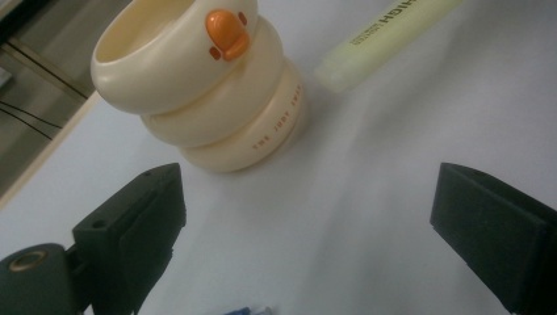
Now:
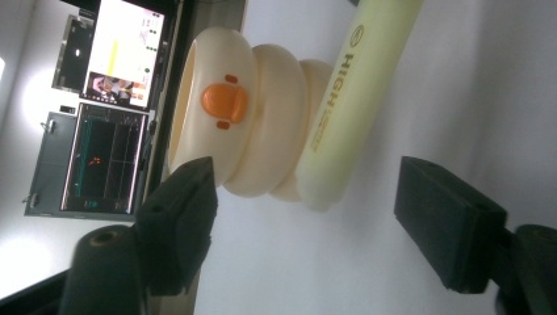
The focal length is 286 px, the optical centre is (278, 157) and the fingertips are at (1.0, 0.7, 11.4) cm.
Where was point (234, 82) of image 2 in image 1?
[244, 23]
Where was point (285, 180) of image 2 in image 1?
[227, 139]
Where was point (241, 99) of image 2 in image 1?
[243, 41]
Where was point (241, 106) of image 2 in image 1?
[239, 49]
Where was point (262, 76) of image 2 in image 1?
[256, 35]
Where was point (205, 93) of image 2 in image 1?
[214, 15]
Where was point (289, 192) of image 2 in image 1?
[213, 157]
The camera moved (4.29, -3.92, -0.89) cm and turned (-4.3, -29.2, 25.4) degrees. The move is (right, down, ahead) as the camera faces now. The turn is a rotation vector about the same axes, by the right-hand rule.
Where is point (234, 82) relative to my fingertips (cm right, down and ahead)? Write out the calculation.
Same point in image 1: (244, 23)
Lens distortion: small
With the camera's turn undone = (244, 23) rotated by (4.3, 29.2, -25.4) degrees = (327, -10)
Disparity in x = 327 - 234 = 93 px
Pixels from centre = 327 - 278 = 49 px
Depth = (focal length * move right - pixels from centre * move ahead) / disparity = (286 * 4.29 - 49 * (-0.89)) / 93 = (1226.94 - (-43.61)) / 93 = 1270.55 / 93 = 13.7 cm
Right of the camera = (x - centre x) * depth / focal length = (234 - 278) * 13.7 / 286 = -2.1 cm
Down from the camera = (y - centre y) * depth / focal length = (82 - 157) * 13.7 / 286 = -3.6 cm
From the fingertips = (right, down, depth) - fingertips = (-2.1, -3.6, 13.7) - (1.0, 0.7, 11.4) = (-3.1, -4.3, 2.3) cm
Would the fingertips close on that exact spot? no
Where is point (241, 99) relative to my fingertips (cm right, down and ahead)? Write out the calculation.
Same point in image 1: (243, 41)
Lens distortion: small
With the camera's turn undone = (243, 41) rotated by (4.3, 29.2, -25.4) degrees = (334, 7)
Disparity in x = 334 - 241 = 93 px
Pixels from centre = 334 - 278 = 56 px
Depth = (focal length * move right - pixels from centre * move ahead) / disparity = (286 * 4.29 - 56 * (-0.89)) / 93 = (1226.94 - (-49.84)) / 93 = 1276.78 / 93 = 13.7 cm
Right of the camera = (x - centre x) * depth / focal length = (241 - 278) * 13.7 / 286 = -1.8 cm
Down from the camera = (y - centre y) * depth / focal length = (99 - 157) * 13.7 / 286 = -2.8 cm
From the fingertips = (right, down, depth) - fingertips = (-1.8, -2.8, 13.7) - (1.0, 0.7, 11.4) = (-2.8, -3.5, 2.3) cm
Would the fingertips close on that exact spot? no
